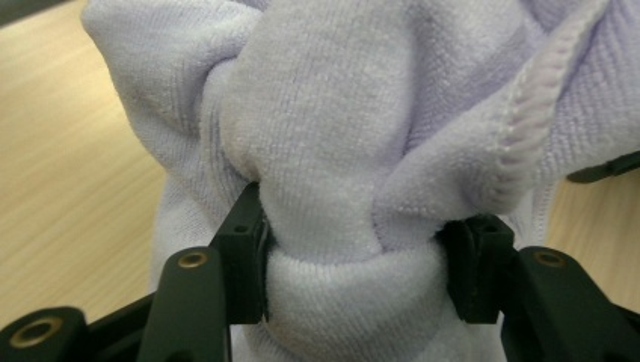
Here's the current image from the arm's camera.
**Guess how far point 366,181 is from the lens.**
approximately 7 cm

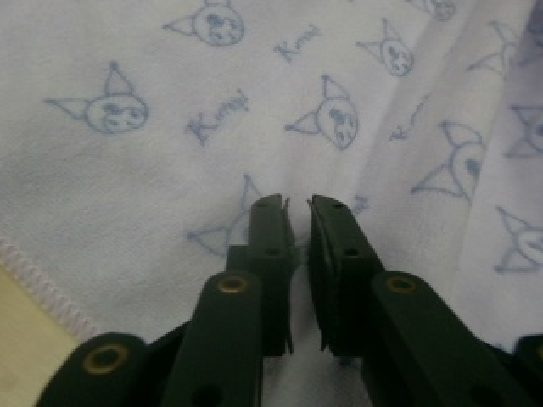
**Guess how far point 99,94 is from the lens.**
approximately 11 cm

